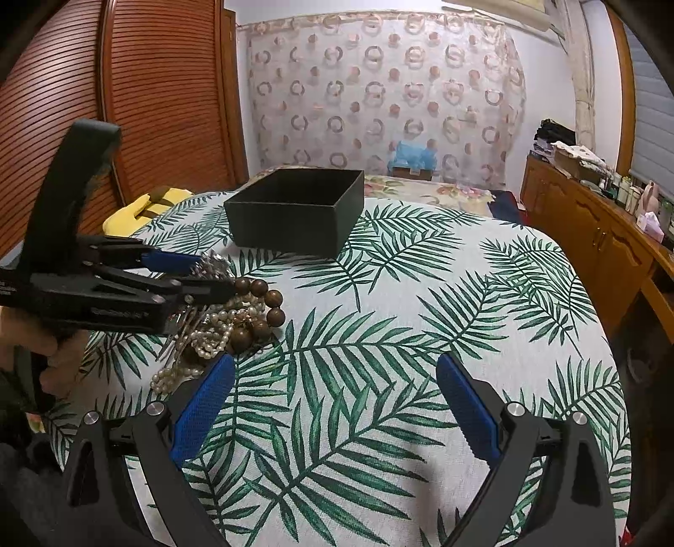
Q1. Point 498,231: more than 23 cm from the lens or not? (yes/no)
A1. Yes

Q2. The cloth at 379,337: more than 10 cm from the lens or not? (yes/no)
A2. Yes

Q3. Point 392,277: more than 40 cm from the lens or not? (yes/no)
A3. No

